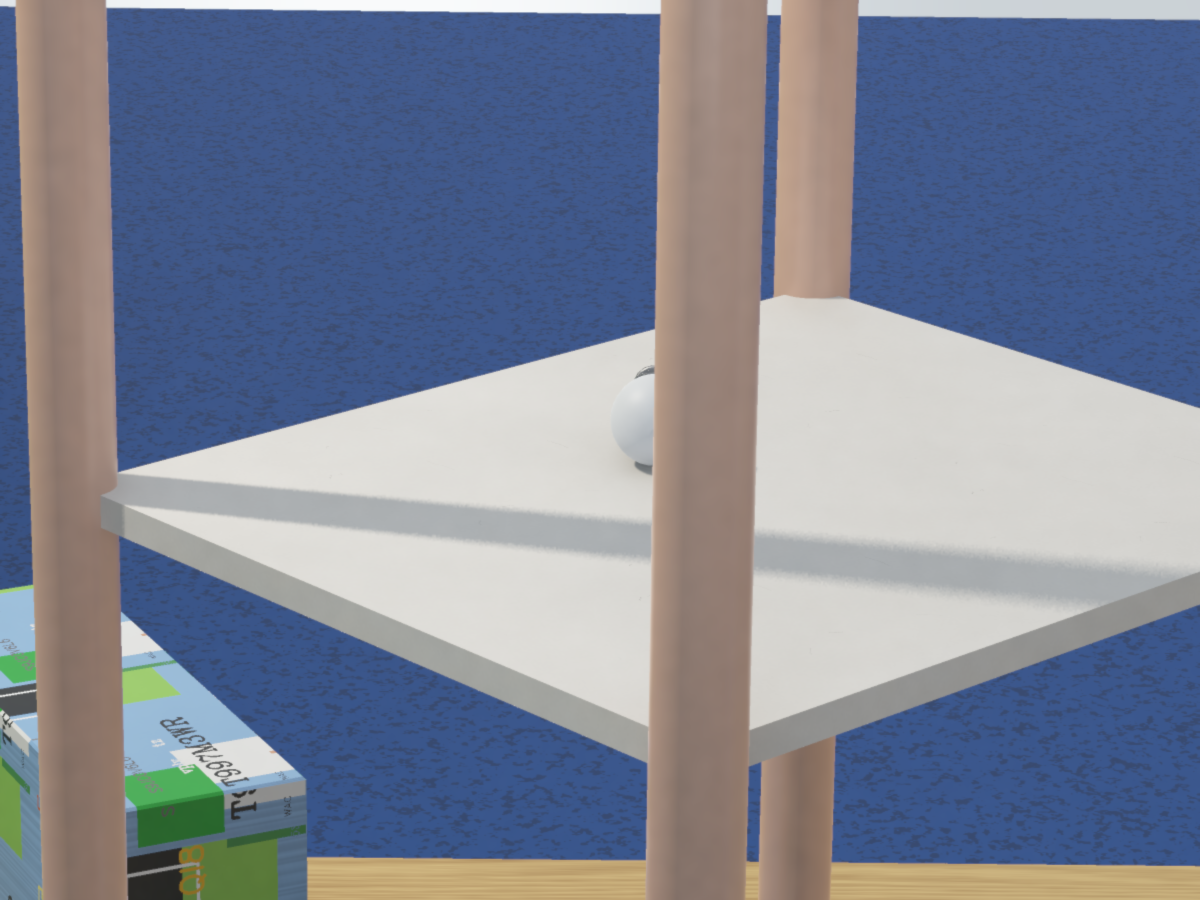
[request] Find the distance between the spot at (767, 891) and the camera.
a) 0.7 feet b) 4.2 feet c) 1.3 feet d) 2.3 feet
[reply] b) 4.2 feet
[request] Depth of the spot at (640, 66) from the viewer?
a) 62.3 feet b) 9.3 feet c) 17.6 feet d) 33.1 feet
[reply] c) 17.6 feet
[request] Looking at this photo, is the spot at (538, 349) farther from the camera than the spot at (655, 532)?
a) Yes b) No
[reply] a) Yes
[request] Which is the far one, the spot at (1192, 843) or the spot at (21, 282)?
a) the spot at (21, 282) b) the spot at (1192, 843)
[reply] a) the spot at (21, 282)
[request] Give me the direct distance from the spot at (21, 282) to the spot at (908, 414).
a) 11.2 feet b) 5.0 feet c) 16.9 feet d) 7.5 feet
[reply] a) 11.2 feet
